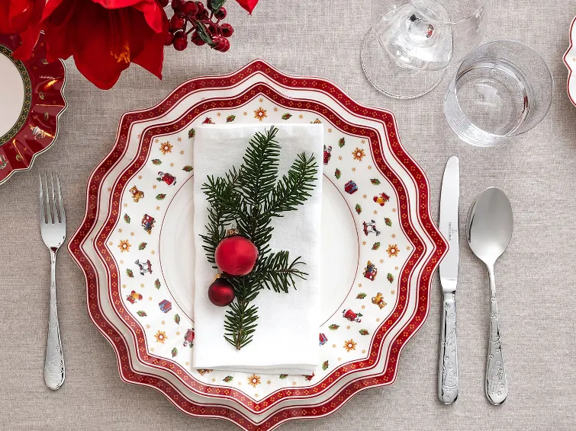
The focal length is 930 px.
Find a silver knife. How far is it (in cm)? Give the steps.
Location: (448, 279)
Opposite edges: (448, 404), (451, 158)
Size in pixels = √((451 - 448)² + (404 - 158)²) = 246 px
Real size ≈ 22.6 cm
Depth = focal length × real size / size in pixels = 930 × 22.6 / 246 = 85.4 cm
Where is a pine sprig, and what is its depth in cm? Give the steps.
Location: (255, 221)
Opposite edges: (239, 348), (269, 129)
Size in pixels = √((269 - 239)² + (348 - 129)²) = 221 px
Real size ≈ 20.1 cm
Depth = focal length × real size / size in pixels = 930 × 20.1 / 221 = 84.6 cm
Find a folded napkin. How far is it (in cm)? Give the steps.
Location: (290, 234)
Opposite edges: (255, 126), (268, 372)
Size in pixels = √((268 - 255)² + (372 - 126)²) = 246 px
Real size ≈ 22.5 cm
Depth = focal length × real size / size in pixels = 930 × 22.5 / 246 = 85.1 cm
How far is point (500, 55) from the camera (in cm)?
87.5
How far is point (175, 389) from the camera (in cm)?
85.5
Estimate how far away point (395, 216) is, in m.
0.85
